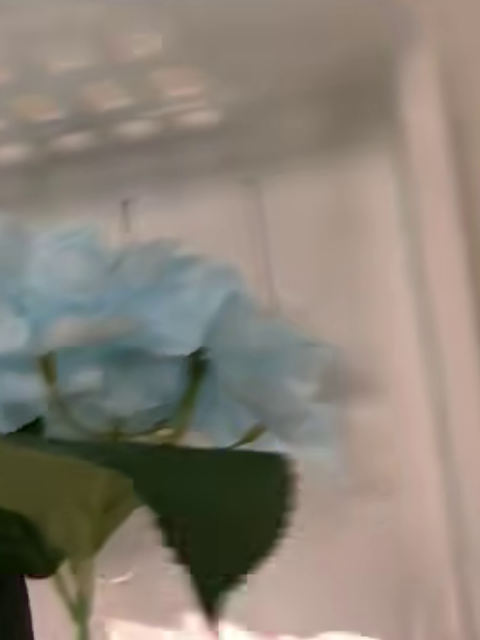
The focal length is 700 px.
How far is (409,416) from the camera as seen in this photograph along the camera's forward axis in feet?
0.83

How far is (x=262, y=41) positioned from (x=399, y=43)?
44mm

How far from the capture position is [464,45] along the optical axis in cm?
24.7

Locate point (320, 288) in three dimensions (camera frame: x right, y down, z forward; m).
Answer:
(0.030, -0.012, 0.256)

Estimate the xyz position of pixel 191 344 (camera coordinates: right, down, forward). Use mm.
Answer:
(-13, 6, 199)

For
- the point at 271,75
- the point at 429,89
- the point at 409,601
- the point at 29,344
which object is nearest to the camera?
the point at 29,344

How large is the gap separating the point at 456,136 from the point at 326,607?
181 mm

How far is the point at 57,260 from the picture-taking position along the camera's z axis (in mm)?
196

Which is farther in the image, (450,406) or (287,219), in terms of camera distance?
(287,219)

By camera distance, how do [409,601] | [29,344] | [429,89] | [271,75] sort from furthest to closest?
1. [409,601]
2. [271,75]
3. [429,89]
4. [29,344]

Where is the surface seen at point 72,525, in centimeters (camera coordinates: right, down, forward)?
(-5.0, 6.1, 22.3)

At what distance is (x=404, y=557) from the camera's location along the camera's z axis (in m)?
0.26

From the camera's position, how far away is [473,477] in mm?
223

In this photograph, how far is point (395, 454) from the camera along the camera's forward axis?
25.6 cm

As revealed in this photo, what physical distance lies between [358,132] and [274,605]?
178 mm

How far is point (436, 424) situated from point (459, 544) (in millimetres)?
43

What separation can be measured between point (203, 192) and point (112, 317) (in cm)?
8.5

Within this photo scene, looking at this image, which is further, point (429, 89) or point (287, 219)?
point (287, 219)

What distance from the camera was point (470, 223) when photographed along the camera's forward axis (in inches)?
9.98

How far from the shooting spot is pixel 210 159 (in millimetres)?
260

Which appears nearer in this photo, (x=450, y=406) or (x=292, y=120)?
(x=450, y=406)

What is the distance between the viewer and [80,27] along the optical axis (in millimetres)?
188

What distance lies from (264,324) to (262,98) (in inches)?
3.62
